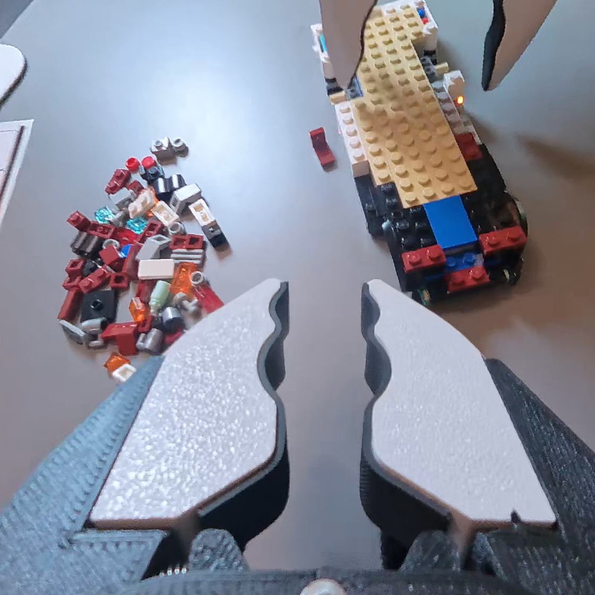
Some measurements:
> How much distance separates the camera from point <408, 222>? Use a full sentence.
Point <408, 222> has a depth from the camera of 0.179 metres.
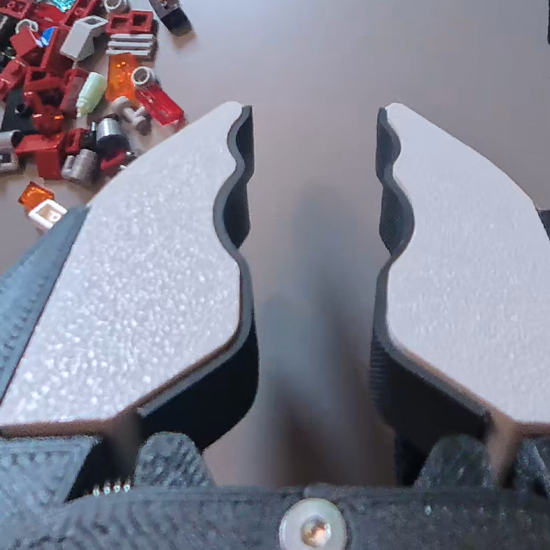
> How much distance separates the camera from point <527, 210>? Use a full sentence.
Point <527, 210> has a depth from the camera of 0.091 metres.
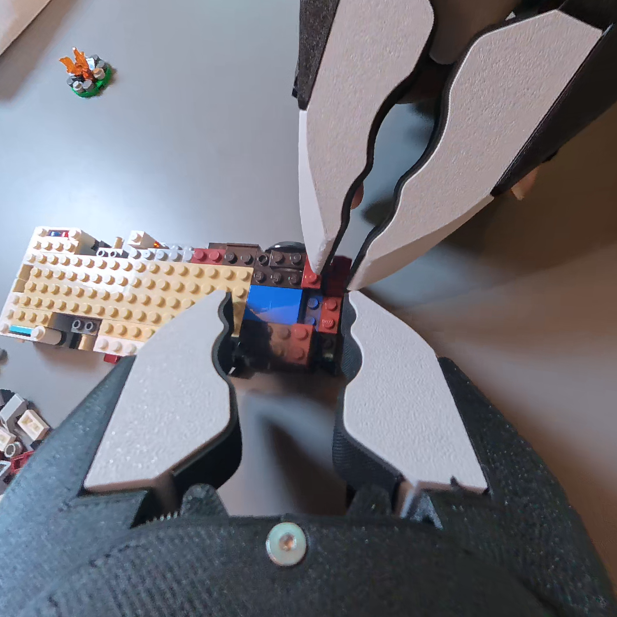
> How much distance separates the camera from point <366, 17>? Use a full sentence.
Point <366, 17> has a depth from the camera of 0.094 metres.
